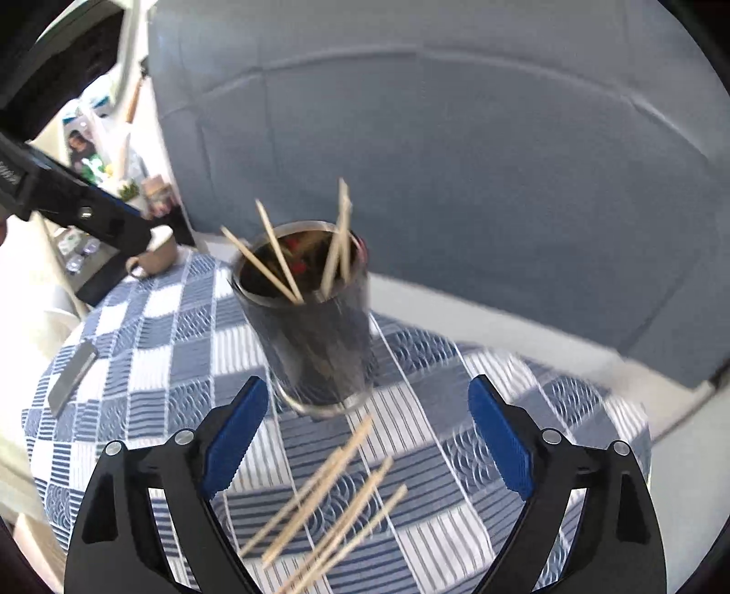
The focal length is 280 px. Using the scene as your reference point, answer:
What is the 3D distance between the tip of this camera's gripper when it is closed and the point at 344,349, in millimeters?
89

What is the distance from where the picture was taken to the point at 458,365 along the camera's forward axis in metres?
0.31

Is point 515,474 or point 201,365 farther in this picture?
point 201,365

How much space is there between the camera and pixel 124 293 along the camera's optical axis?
1.421 ft

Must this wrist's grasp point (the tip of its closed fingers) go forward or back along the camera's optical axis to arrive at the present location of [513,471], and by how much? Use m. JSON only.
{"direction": "back", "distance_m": 0.064}

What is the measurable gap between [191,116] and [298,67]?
0.887 feet

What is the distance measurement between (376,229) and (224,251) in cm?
40.2

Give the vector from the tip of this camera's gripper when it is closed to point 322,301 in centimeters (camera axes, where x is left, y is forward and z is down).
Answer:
(2.7, 4.4, -3.8)

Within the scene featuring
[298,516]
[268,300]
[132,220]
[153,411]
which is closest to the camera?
[132,220]

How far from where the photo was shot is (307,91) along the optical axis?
25.9 centimetres

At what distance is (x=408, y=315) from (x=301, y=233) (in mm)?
196

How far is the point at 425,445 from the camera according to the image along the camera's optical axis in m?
0.25

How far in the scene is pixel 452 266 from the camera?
0.34 metres

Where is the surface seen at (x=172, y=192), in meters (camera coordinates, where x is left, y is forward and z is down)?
(0.471, 0.533, -0.275)

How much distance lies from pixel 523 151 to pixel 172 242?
0.60 m

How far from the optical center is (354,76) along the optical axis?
22.7 centimetres

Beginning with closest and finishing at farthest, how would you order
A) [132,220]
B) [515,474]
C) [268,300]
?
[515,474], [132,220], [268,300]

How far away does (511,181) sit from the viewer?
0.24 meters

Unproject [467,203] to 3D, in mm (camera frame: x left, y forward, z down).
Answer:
(-112, 278, -110)

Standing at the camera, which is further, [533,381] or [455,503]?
[533,381]

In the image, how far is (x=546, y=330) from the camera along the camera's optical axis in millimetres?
328

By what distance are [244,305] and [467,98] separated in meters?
0.27

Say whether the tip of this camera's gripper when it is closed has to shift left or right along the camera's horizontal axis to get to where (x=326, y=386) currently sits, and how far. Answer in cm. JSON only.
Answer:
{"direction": "left", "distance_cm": 3.4}

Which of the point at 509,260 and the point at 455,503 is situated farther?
the point at 509,260

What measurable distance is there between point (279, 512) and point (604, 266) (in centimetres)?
42.3

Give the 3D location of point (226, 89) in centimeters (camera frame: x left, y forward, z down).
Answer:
(20.8, 29.2, -32.3)

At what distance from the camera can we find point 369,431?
26.2cm
